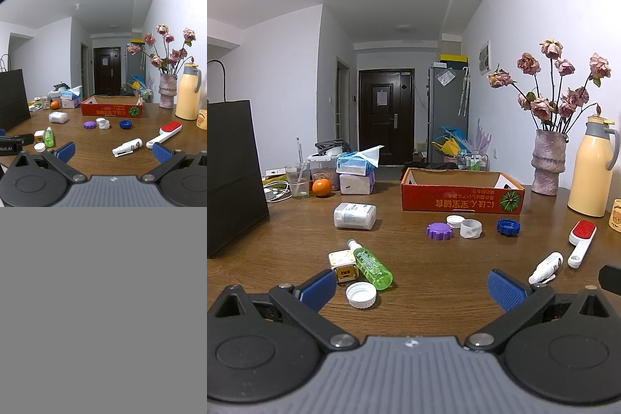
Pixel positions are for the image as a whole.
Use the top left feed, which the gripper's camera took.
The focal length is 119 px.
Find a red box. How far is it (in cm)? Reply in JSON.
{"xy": [111, 111], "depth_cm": 61.0}
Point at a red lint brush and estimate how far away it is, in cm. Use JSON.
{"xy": [165, 133], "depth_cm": 39.6}
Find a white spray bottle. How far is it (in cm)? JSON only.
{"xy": [127, 147], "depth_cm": 33.3}
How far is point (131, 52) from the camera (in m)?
0.624
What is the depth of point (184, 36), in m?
0.458
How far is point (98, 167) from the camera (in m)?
0.283
